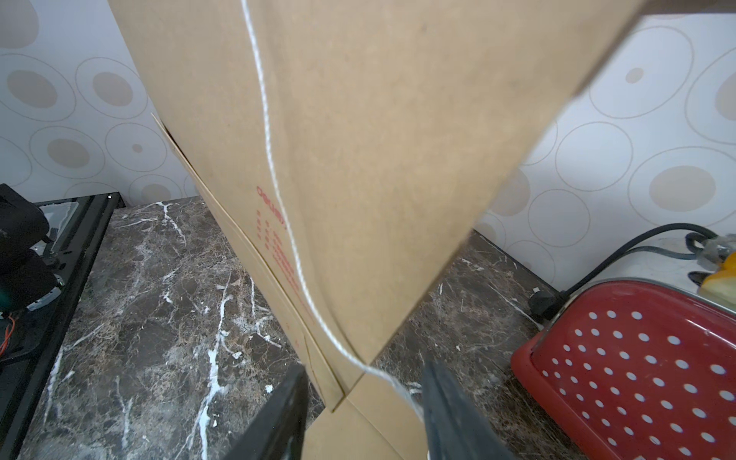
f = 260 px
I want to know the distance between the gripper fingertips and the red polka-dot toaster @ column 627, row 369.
27.6 cm
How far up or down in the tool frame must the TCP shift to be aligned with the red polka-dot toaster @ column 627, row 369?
down 12.0 cm
